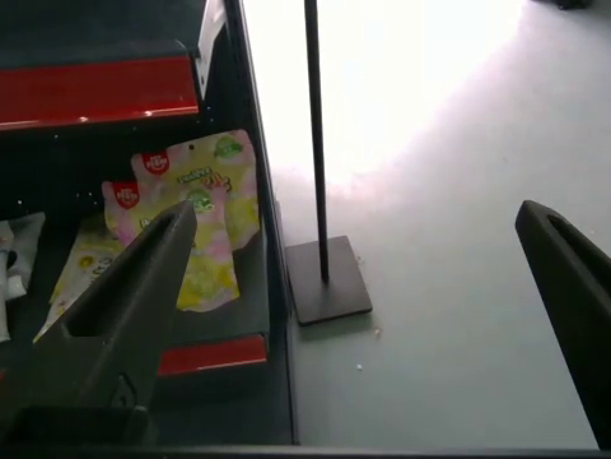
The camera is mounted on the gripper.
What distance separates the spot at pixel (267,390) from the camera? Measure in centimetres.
Maybe 94.9 centimetres.

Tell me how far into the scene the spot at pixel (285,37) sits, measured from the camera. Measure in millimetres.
The camera is 2203 millimetres from the spot at pixel (285,37).

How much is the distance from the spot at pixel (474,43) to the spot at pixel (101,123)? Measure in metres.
It's about 2.331 metres.

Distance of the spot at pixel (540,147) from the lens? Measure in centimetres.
170.1 centimetres.

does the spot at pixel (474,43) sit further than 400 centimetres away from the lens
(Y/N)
N

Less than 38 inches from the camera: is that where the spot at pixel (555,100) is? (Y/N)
N

